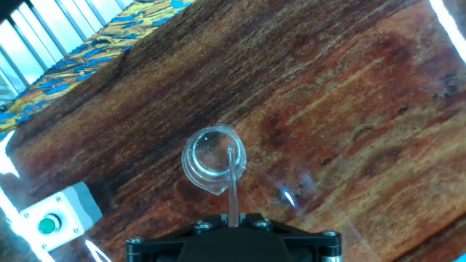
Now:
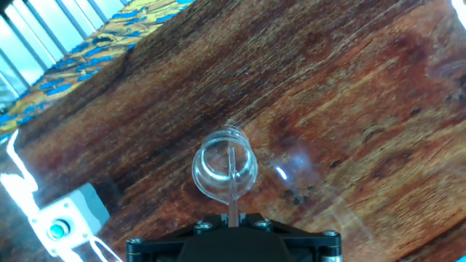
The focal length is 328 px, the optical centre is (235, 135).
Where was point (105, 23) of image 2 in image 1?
[104, 26]
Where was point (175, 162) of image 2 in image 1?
[168, 161]
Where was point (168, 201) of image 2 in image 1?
[161, 201]
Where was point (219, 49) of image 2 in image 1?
[211, 50]
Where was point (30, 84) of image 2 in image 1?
[30, 82]
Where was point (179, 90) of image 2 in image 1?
[173, 89]
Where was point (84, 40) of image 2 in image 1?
[83, 42]
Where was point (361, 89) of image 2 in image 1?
[348, 88]
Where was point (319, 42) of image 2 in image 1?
[306, 44]
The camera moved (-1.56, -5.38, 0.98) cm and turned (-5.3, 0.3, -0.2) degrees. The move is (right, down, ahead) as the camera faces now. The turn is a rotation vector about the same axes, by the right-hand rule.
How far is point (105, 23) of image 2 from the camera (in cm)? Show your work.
Same point in image 1: (104, 26)
Lens distortion: small
Corrected for the turn = (104, 26) rotated by (5.3, -0.3, 0.2) degrees = (98, -10)
Shift in y = -10 - 23 = -33 px
Pixels from centre = -10 - 135 = -145 px
Depth = (focal length × move down - pixels from centre × move ahead) / shift = (328 × (-5.38) - (-145) × 0.98) / (-33) = (-1764.64 - (-142.1)) / (-33) = -1622.54 / (-33) = 49.2 cm
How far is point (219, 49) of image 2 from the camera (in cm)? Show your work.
Same point in image 1: (211, 50)
Lens distortion: small
Corrected for the turn = (211, 50) rotated by (5.3, -0.3, 0.2) degrees = (209, 17)
Shift in y = 17 - 49 = -32 px
Pixels from centre = 17 - 135 = -118 px
Depth = (focal length × move down - pixels from centre × move ahead) / shift = (328 × (-5.38) - (-118) × 0.98) / (-32) = (-1764.64 - (-115.64)) / (-32) = -1649 / (-32) = 51.5 cm
